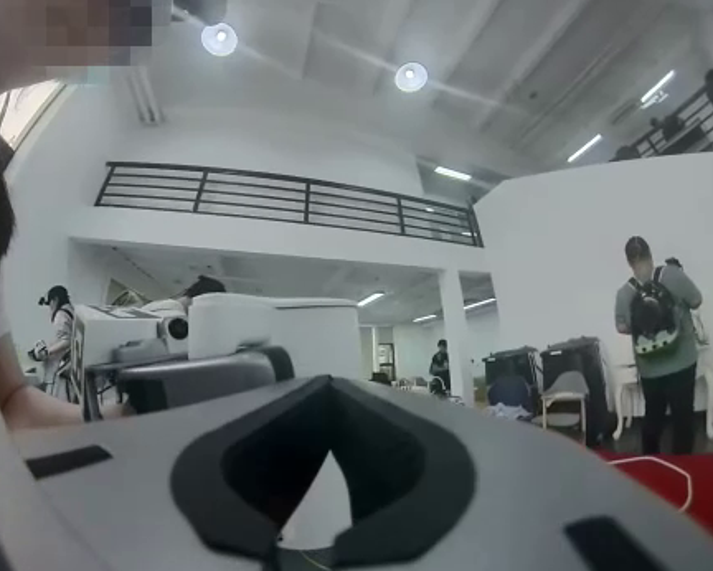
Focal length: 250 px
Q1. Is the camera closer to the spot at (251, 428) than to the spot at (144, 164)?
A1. yes

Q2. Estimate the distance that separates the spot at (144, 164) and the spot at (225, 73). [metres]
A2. Between the spot at (144, 164) and the spot at (225, 73), the distance is 1.83 m.

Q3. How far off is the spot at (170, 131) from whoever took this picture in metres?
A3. The photo places the spot at (170, 131) at a depth of 2.76 m.

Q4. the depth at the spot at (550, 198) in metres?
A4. The distance from the camera to the spot at (550, 198) is 2.76 m.

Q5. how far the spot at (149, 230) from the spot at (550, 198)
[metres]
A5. Between the spot at (149, 230) and the spot at (550, 198), the distance is 5.13 m.

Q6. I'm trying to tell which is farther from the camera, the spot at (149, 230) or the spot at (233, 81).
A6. Between the spot at (233, 81) and the spot at (149, 230), the one that lies farther from the camera is the spot at (233, 81).

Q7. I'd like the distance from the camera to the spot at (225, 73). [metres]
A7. The spot at (225, 73) has a depth from the camera of 2.69 m.

